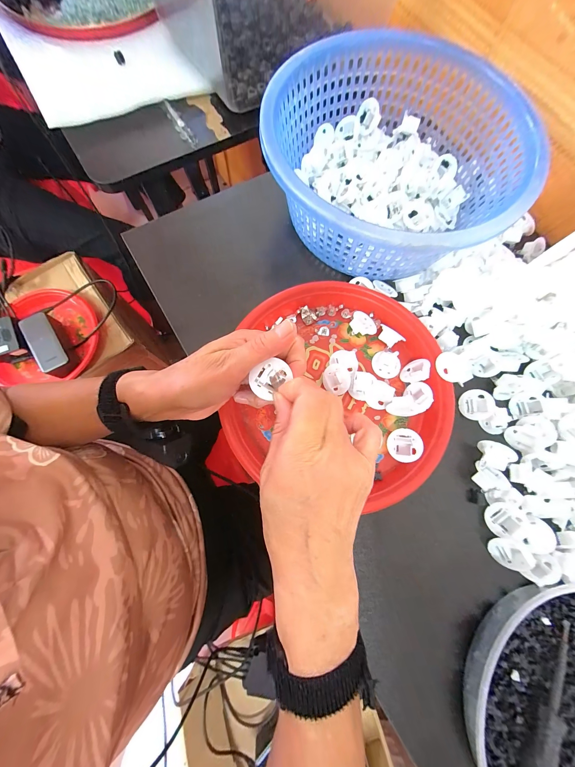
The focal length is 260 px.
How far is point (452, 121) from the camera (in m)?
0.244
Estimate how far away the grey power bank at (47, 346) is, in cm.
52.5
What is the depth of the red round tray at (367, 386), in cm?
28.0
